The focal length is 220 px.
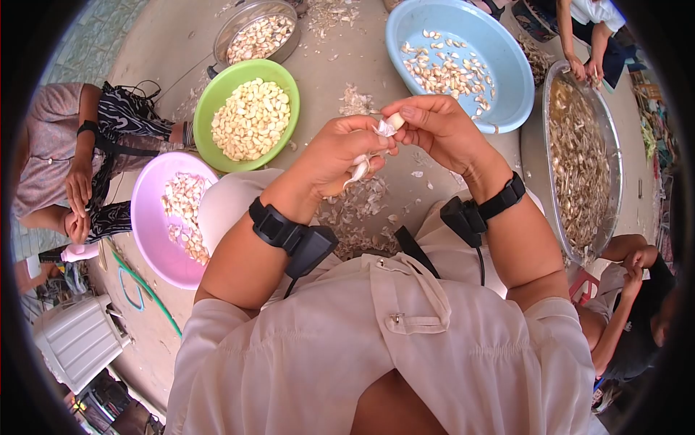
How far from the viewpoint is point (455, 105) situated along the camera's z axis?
0.196 m

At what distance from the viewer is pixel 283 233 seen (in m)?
0.231

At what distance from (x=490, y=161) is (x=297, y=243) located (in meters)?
0.231

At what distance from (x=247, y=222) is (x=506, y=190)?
0.294 m

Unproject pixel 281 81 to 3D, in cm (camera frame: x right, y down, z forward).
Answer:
(-19.7, -40.8, 54.8)

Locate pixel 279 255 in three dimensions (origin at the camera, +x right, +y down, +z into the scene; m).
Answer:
(-0.076, 0.041, 0.239)

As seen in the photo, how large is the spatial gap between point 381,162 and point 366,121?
0.049m

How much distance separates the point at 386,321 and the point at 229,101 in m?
0.718

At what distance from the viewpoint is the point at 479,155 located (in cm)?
19.8

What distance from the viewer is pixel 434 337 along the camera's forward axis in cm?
14.7

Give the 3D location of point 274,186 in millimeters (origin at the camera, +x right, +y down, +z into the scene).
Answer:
(-77, -34, 225)

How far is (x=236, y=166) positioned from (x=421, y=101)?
539mm

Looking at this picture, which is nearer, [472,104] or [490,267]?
[490,267]

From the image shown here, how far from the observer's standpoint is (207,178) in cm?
52.1

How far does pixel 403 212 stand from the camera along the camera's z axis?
64.7cm

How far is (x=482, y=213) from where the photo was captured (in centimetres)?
23.3

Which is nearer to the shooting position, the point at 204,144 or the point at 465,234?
the point at 465,234

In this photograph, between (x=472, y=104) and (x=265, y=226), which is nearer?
(x=265, y=226)

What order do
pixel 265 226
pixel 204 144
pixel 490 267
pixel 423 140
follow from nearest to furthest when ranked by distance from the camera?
pixel 265 226 < pixel 423 140 < pixel 490 267 < pixel 204 144

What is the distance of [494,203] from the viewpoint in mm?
217

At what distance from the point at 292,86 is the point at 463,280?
0.597 metres

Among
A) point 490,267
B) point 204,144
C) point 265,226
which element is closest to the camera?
point 265,226

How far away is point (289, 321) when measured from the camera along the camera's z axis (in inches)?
6.59
